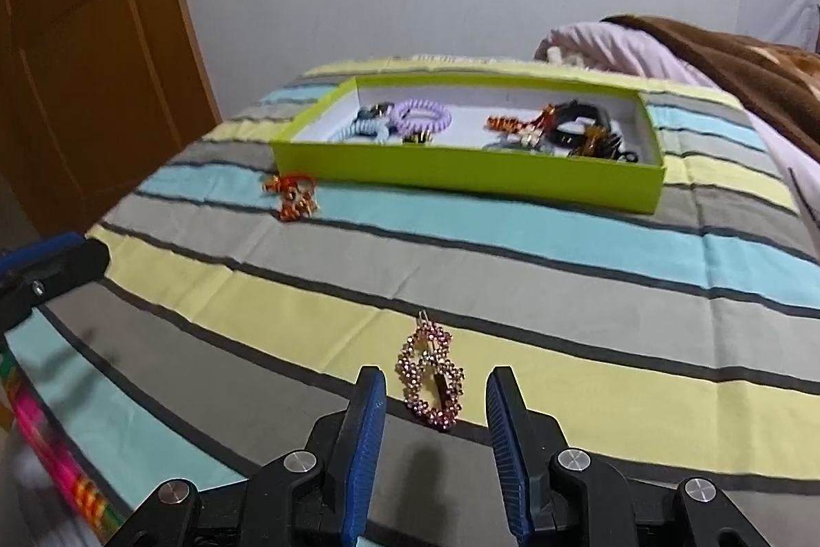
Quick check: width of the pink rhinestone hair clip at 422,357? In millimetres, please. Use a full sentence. The width of the pink rhinestone hair clip at 422,357 is 23 millimetres.
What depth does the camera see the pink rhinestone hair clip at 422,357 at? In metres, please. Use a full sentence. The camera is separated from the pink rhinestone hair clip at 422,357 by 0.184 metres.
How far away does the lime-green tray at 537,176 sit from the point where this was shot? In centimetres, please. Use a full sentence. Along the camera's viewing axis, the lime-green tray at 537,176 is 24.9 centimetres out.
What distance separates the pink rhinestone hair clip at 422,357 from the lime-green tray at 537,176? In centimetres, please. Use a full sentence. The distance of the pink rhinestone hair clip at 422,357 from the lime-green tray at 537,176 is about 13.5 centimetres.
